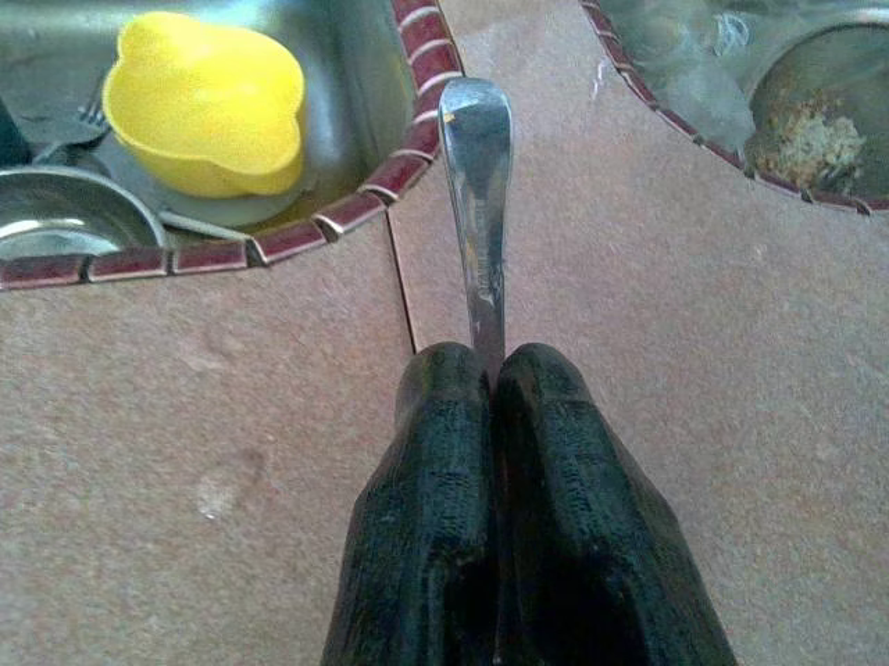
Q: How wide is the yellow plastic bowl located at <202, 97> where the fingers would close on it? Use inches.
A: approximately 4.1 inches
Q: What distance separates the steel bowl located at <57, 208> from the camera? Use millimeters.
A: approximately 304 millimeters
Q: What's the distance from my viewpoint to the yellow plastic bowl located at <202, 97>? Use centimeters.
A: approximately 31.1 centimeters
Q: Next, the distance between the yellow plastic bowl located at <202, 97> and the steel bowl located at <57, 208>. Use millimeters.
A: approximately 99 millimeters
